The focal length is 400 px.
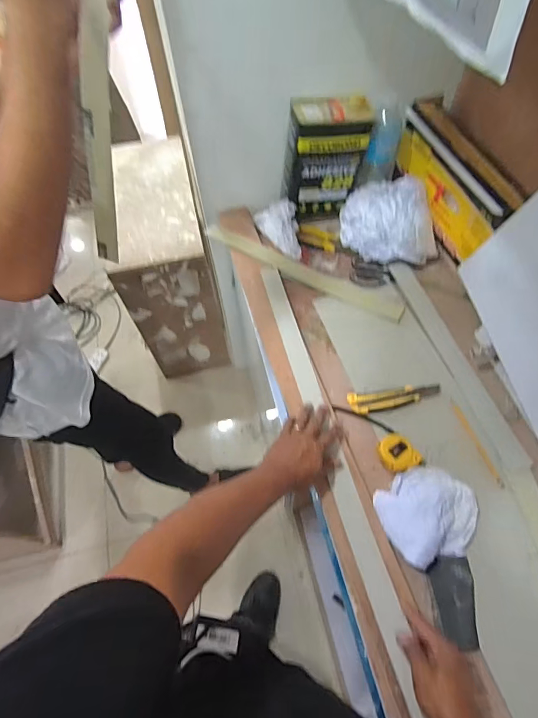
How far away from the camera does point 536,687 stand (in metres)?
0.573

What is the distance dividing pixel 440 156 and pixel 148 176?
91.1cm

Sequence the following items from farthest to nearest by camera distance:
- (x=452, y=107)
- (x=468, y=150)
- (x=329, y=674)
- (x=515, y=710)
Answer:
(x=329, y=674)
(x=452, y=107)
(x=468, y=150)
(x=515, y=710)

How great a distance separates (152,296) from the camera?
127.8 centimetres

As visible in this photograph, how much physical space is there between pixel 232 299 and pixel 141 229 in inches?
13.70

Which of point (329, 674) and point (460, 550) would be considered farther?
point (329, 674)

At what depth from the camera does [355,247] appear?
934mm

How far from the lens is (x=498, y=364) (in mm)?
778

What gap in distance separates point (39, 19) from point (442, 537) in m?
0.815

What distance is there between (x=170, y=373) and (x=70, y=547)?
0.710 metres

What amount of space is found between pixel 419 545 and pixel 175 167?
136.1cm

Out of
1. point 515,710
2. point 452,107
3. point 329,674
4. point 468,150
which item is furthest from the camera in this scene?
point 329,674

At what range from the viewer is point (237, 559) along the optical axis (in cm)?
134.1

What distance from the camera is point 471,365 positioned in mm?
801

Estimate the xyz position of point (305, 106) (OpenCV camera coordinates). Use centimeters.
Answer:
(7.4, -51.5, 81.9)

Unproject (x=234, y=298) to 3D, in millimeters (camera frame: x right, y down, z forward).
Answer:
(-110, -193, 1283)

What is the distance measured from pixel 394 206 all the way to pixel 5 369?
2.671ft

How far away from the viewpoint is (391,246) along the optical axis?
896 mm

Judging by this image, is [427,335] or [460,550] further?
[427,335]

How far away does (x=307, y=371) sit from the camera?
0.790 metres

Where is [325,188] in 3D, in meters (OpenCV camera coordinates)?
(0.130, -0.393, 0.928)

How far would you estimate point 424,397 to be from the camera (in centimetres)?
76.7

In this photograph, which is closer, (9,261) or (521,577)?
(9,261)
